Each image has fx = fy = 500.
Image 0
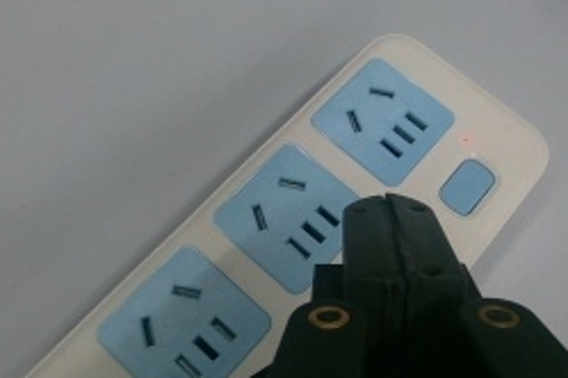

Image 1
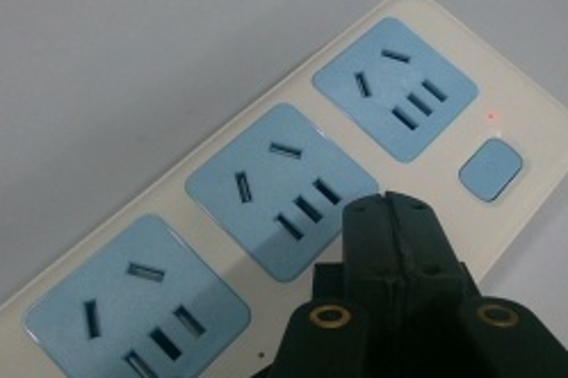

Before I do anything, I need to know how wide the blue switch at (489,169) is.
1.1 cm.

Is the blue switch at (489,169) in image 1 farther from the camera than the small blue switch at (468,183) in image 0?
Nope.

